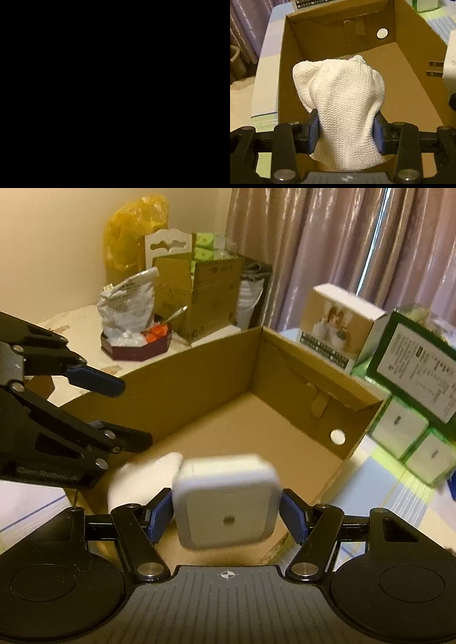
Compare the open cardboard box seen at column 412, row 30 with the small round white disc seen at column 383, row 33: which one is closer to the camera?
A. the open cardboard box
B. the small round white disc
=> A.
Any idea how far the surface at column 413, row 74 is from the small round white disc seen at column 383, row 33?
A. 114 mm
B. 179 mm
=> A.
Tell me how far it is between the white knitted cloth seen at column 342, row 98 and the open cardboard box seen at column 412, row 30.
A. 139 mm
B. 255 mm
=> B.
